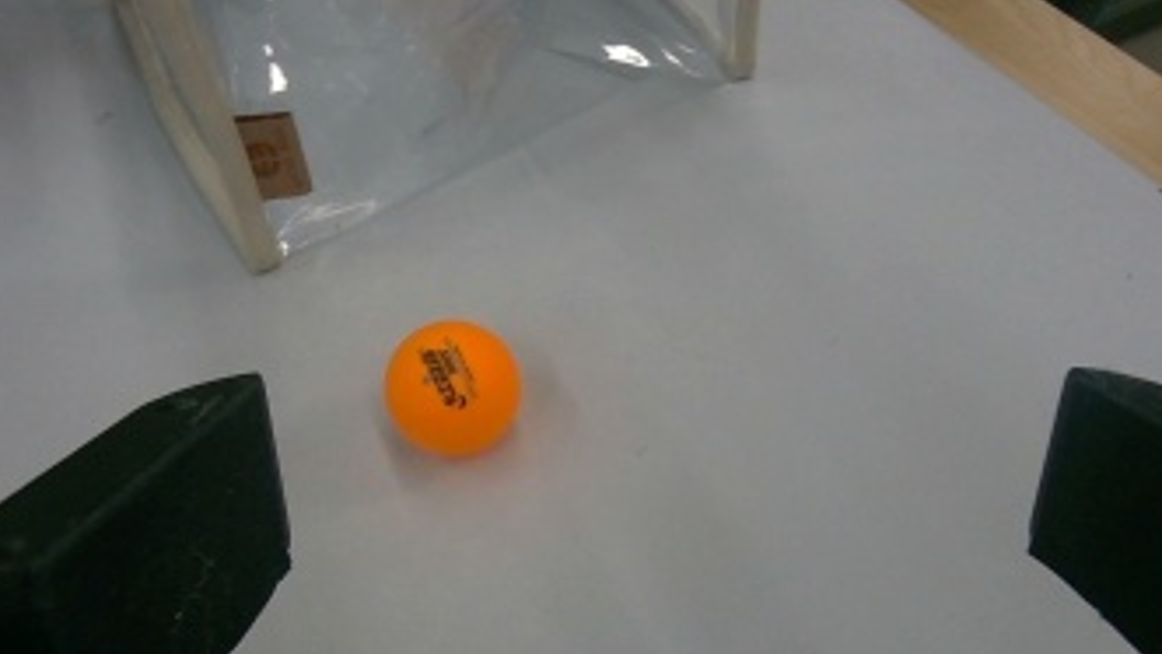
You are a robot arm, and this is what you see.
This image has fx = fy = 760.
> If the photo were a map with north at the top, would the small brown tag @ (267, 131) be south of the orange ball?
no
> To wedge a folded napkin into the gap between the orange ball and the small brown tag @ (267, 131), which side of the small brown tag @ (267, 131) should it go against, from the camera's view: left or right?
right
> Where would you grab the bag @ (334, 96), its left or right side, to pull it out toward the nearest side edge of the image?
left
> Going left to right through the image, is the small brown tag @ (267, 131) the first of the orange ball and the small brown tag @ (267, 131) you would count?
yes
